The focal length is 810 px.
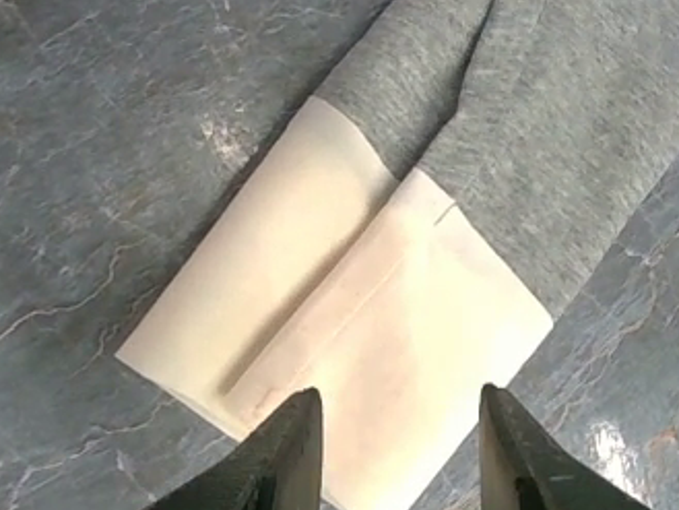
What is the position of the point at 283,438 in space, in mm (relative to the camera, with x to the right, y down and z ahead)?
(-8, 27, 118)

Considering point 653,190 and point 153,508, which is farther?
point 653,190

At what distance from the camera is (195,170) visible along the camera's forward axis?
0.189 m

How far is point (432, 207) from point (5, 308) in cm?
9.9

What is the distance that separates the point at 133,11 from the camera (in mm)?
180

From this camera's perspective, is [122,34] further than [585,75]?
No

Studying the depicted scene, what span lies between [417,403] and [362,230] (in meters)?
0.047

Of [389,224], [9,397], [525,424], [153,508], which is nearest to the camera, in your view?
[153,508]

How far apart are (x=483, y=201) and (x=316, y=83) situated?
51mm

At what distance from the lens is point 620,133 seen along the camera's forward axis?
221mm

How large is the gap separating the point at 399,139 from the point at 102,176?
0.070 meters

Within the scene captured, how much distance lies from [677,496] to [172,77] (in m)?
0.212

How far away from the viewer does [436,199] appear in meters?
0.201

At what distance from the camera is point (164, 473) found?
0.194 meters

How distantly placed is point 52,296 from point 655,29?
6.77 inches

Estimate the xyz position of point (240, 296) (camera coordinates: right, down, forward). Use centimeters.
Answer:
(-2.3, 1.0, 19.3)

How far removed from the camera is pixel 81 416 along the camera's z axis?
185mm

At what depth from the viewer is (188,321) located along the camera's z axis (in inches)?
7.47

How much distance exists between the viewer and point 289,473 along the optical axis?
0.106 meters

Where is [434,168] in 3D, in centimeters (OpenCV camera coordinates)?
(2.4, -2.1, 20.0)

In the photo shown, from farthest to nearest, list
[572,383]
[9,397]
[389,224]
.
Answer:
[572,383]
[389,224]
[9,397]

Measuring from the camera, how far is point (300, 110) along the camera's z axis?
196 millimetres

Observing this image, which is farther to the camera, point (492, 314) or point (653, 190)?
point (653, 190)
